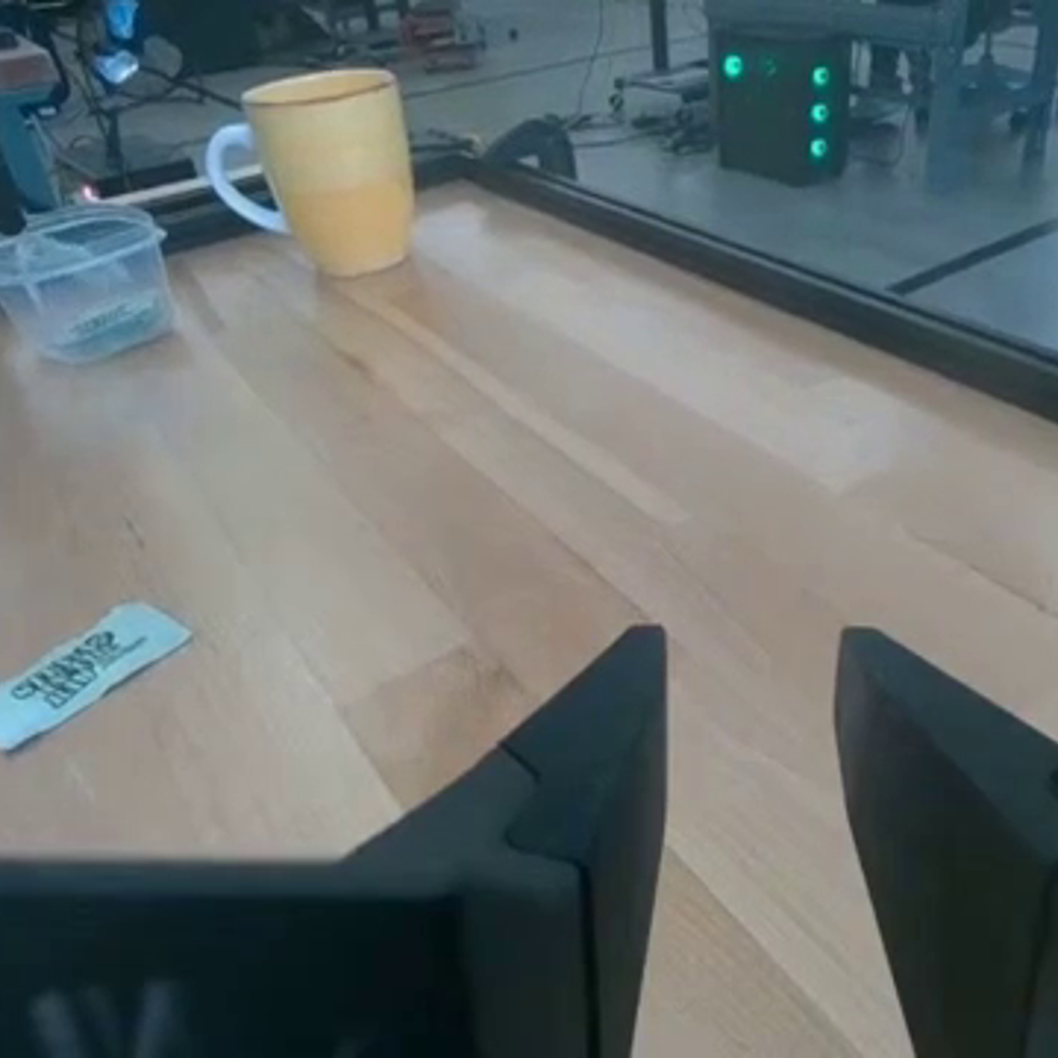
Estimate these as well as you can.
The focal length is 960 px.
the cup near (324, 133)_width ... 0.119 m
